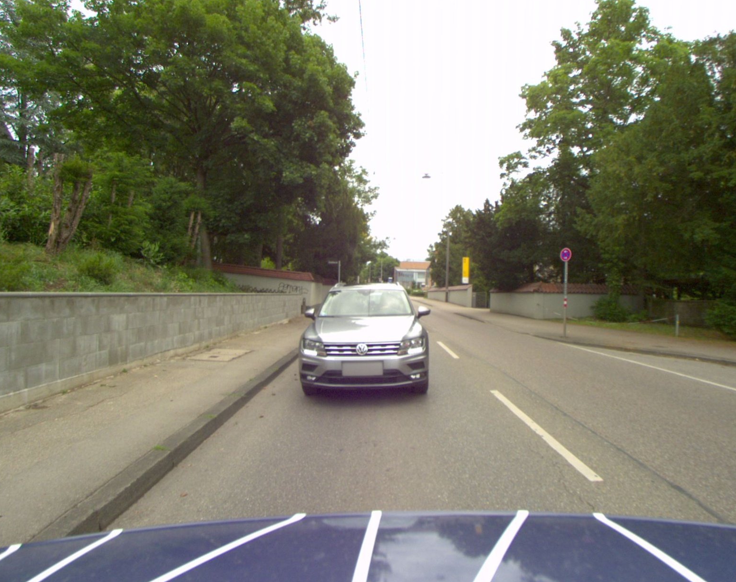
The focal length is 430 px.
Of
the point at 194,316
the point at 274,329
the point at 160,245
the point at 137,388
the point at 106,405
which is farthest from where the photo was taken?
the point at 274,329

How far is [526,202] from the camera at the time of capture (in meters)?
24.9

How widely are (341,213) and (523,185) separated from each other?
10.7 metres

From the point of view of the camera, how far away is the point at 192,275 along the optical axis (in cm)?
1450

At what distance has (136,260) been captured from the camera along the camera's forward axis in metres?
13.7

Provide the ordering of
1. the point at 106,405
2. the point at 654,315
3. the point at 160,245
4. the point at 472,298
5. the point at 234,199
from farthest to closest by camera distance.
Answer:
the point at 472,298 > the point at 654,315 > the point at 234,199 > the point at 160,245 > the point at 106,405

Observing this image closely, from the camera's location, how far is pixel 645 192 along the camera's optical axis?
1318 centimetres

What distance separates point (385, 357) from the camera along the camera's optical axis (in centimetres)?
554

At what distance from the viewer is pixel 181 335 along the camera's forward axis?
869 centimetres

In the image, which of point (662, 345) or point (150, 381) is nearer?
point (150, 381)

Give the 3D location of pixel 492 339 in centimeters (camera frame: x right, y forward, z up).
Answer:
(418, 1435, -161)

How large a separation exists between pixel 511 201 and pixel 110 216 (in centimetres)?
2021

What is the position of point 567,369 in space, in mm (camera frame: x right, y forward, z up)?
(4084, 8733, -1609)

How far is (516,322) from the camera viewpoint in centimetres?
2178

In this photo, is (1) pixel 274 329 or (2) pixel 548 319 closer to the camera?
(1) pixel 274 329

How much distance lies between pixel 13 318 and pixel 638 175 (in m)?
14.9

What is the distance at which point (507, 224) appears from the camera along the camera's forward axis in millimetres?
24149

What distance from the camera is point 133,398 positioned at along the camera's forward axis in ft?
19.3

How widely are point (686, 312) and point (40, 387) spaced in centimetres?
2449

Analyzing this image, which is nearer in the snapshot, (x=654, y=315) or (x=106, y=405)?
(x=106, y=405)

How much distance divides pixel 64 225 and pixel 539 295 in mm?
20832

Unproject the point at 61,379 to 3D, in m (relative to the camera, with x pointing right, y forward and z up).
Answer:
(-3.77, 5.42, -1.09)

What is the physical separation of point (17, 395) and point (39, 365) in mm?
399
